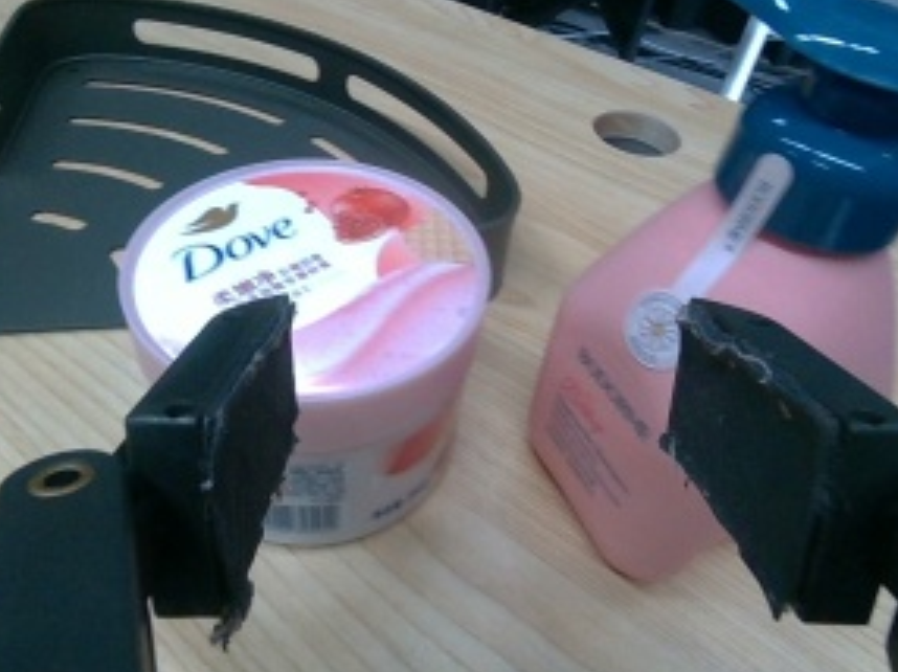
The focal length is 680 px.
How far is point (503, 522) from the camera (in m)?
0.209
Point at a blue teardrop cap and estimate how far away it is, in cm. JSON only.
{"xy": [877, 42], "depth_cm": 11.8}
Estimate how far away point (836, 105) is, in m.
0.123
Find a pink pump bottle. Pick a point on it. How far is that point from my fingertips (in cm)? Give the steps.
Where the fingertips would meet: pixel (470, 368), depth: about 11.2 cm
Pink pump bottle: pixel (770, 243), depth: about 13.6 cm
Ahead = object depth - fingertip depth = 13.6 - 11.2 = 2.4 cm
Right of the fingertips: about 6.2 cm
Down from the fingertips: about -2.3 cm
Straight-line distance = sqrt(ahead^2 + right^2 + down^2) = sqrt(2.4^2 + 6.2^2 + (-2.3)^2) = 7.0 cm
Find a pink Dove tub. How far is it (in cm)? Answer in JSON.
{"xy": [328, 230], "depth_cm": 19.0}
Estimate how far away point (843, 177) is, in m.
0.123
